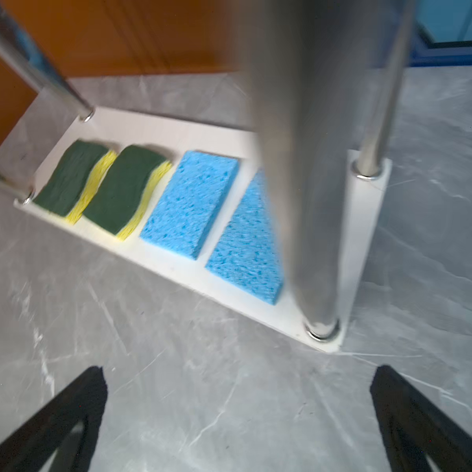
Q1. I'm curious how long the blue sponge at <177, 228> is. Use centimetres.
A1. around 11.8 cm

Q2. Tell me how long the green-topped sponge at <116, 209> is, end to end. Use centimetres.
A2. Around 10.8 cm, longest side.

